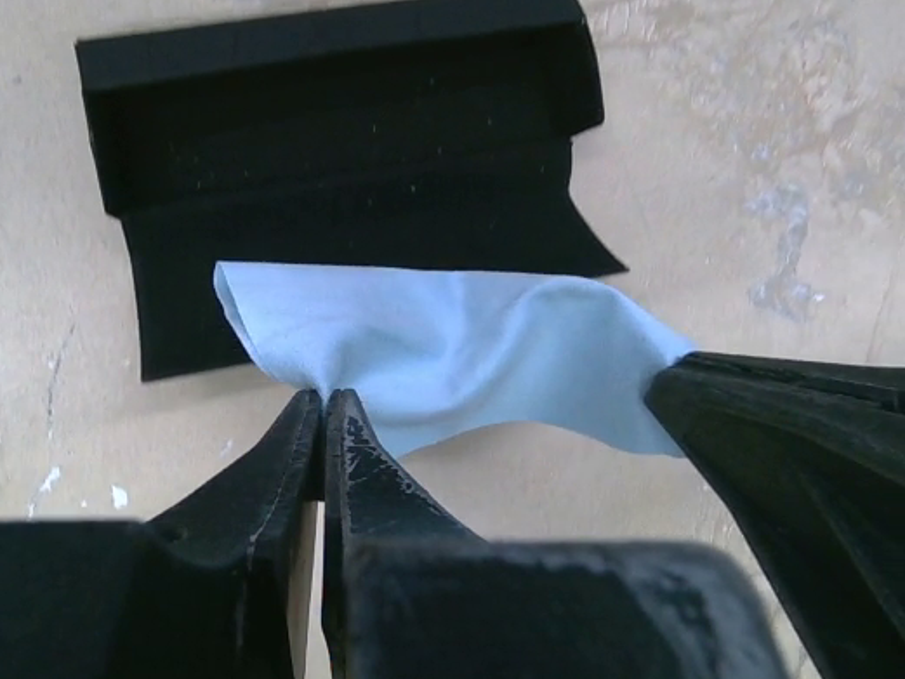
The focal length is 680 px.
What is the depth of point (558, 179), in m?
0.25
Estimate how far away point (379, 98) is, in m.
0.24
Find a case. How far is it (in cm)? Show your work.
Pixel: (337, 112)
Opposite edges: (107, 212), (580, 133)
Size in the image = sqrt((580 - 107)**2 + (212 - 133)**2) = 480 px
True size ~ 16.2 cm
Distance = focal length * true size / size in the image = 680 * 16.2 / 480 = 22.9 cm
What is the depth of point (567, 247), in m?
0.25
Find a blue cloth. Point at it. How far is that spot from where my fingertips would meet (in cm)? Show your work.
Where the fingertips would meet: at (325, 404), depth ~ 14.8 cm
Blue cloth: at (494, 348), depth ~ 16.6 cm
Ahead = object depth - fingertip depth = 16.6 - 14.8 = 1.8 cm
Right of the fingertips ~ 4.0 cm
Down from the fingertips ~ -1.1 cm
Distance = sqrt(ahead**2 + right**2 + down**2) = sqrt(1.8**2 + 4.0**2 + (-1.1)**2) = 4.5 cm
